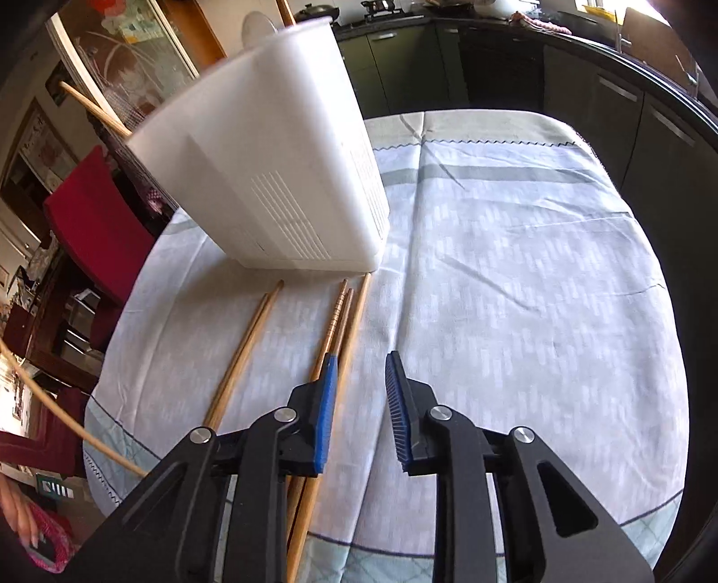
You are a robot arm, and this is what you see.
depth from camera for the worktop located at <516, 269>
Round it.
16 cm, roughly.

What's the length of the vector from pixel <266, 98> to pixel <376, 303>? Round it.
Just about 13 cm.

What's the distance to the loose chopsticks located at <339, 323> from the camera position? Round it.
It's about 18 cm away.

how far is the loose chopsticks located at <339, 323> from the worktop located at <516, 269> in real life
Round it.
Close to 12 cm.

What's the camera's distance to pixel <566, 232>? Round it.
About 16 cm from the camera.

